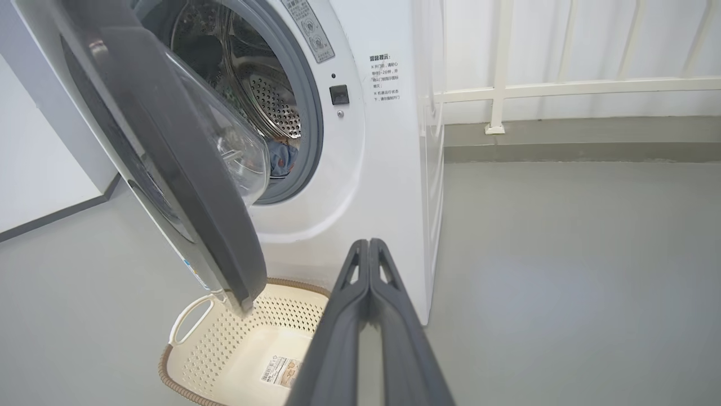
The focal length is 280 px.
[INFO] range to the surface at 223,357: 52.7 cm
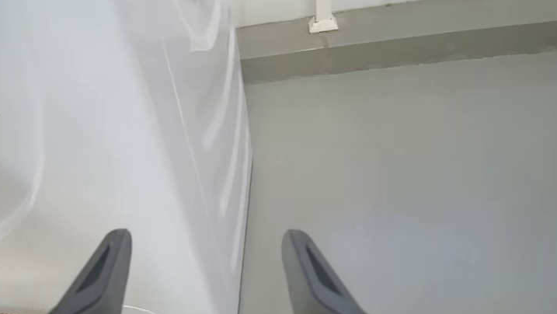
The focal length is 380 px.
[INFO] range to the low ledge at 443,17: 104.5 cm
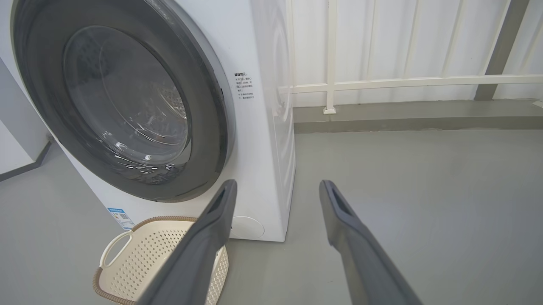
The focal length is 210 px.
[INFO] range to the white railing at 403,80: 104.0 cm
